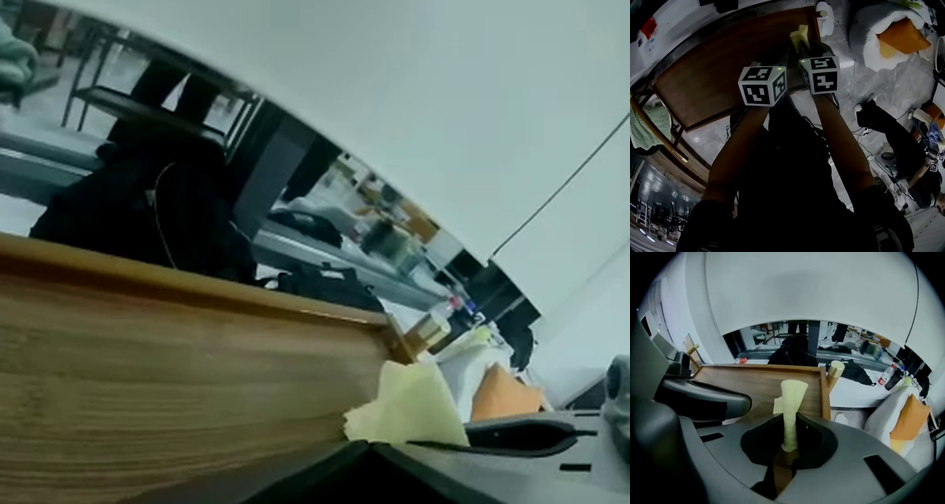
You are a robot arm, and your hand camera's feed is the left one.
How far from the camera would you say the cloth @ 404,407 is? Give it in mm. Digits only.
122
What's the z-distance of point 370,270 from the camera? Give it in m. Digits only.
1.054
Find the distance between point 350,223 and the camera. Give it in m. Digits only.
1.284
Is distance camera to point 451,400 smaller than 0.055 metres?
no
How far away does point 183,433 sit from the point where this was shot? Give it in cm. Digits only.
9.0
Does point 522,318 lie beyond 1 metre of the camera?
yes
